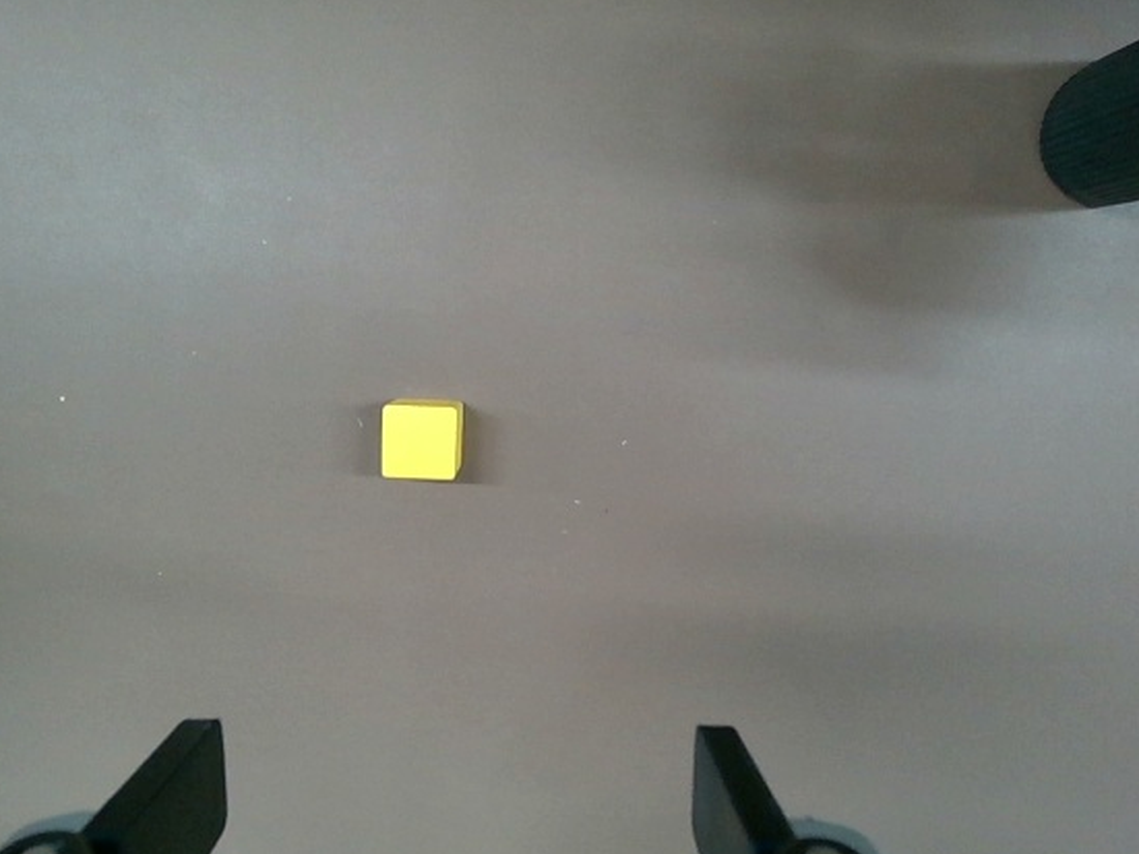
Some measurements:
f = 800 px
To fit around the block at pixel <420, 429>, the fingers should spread 5.2 centimetres.
